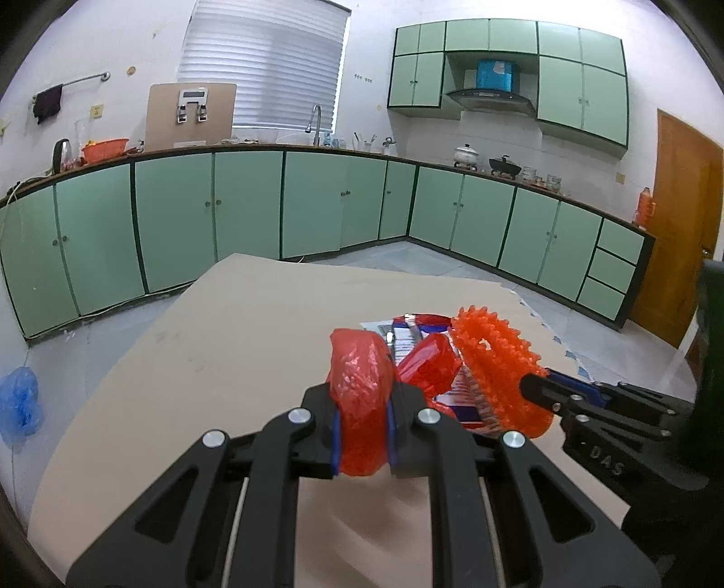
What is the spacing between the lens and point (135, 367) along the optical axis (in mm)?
212

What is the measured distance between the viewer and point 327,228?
1886mm

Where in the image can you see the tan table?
[235, 326]

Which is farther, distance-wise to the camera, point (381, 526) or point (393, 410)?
point (381, 526)

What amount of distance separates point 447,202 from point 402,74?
1500 millimetres

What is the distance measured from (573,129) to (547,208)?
724 millimetres

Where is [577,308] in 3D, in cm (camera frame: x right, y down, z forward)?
(162.4, 8.9, 166.7)

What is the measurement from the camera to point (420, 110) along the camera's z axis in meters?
2.309

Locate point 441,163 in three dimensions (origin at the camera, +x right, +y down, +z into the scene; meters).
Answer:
(0.835, -1.436, 2.668)

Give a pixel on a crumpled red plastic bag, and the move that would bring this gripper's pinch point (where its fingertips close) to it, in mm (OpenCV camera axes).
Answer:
(362,385), offset (0, -7, -47)

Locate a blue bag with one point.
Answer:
(17, 407)

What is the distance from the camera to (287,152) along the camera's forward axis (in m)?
1.423

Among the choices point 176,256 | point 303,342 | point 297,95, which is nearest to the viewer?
point 303,342

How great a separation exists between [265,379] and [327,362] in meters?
0.065

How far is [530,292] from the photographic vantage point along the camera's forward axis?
1856mm

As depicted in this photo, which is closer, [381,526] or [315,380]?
[381,526]

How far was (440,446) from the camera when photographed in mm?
61

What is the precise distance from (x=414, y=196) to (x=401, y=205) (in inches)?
7.58

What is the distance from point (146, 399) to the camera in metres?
0.184

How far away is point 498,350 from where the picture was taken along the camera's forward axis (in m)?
0.174
